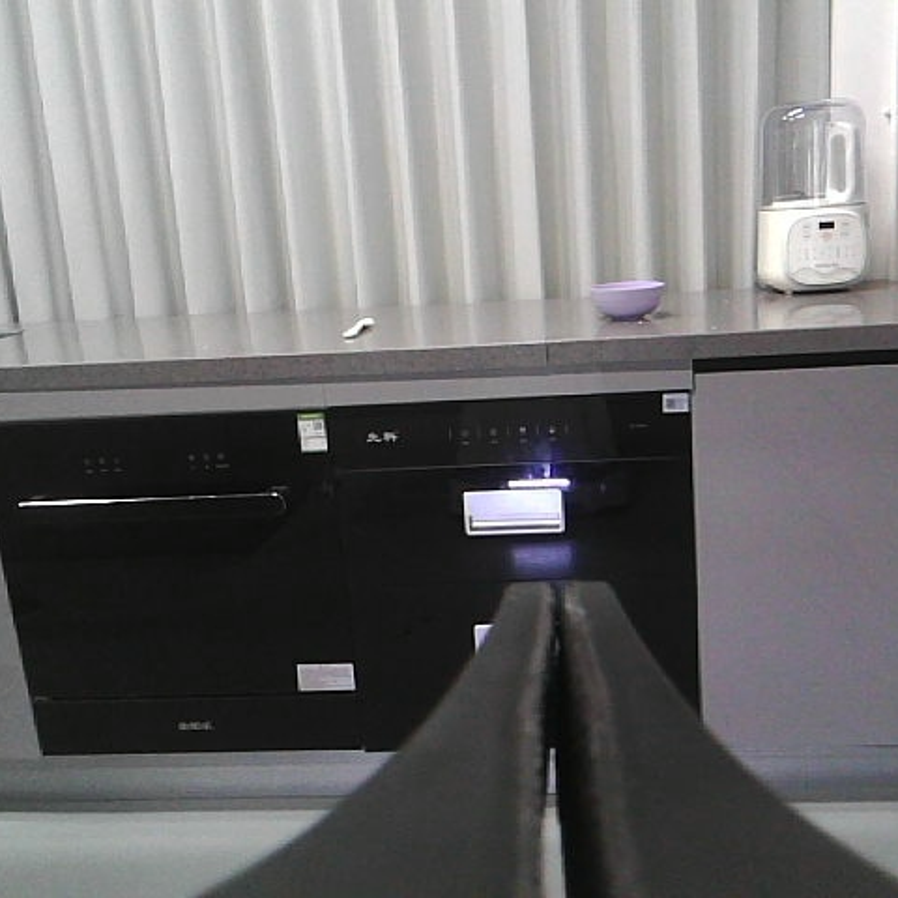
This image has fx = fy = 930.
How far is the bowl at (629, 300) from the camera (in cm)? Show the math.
True size: about 11.2 cm
Opposite edges: (593, 300), (659, 300)
Size in pixels = 659 - 593 = 66 px
Depth = focal length * true size / size in pixels = 930 * 11.2 / 66 = 157.8 cm
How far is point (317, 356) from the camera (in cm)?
146.8
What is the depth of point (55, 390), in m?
1.513
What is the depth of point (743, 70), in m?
1.931
